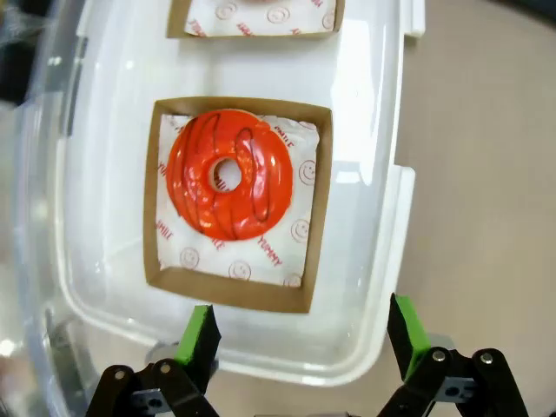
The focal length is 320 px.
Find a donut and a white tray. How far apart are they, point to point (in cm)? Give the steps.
Donut: at (241, 213), depth ~ 20.8 cm
White tray: at (348, 73), depth ~ 21.4 cm
Gap in the image plane ~ 12.9 cm
Depth gap = 21.4 - 20.8 = 0.6 cm
Total distance = sqrt(gap in the image plane**2 + depth gap**2) = sqrt(12.9**2 + 0.6**2) = 12.9 cm
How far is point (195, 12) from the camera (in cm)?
22.1
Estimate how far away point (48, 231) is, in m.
0.252
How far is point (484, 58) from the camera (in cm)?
19.9
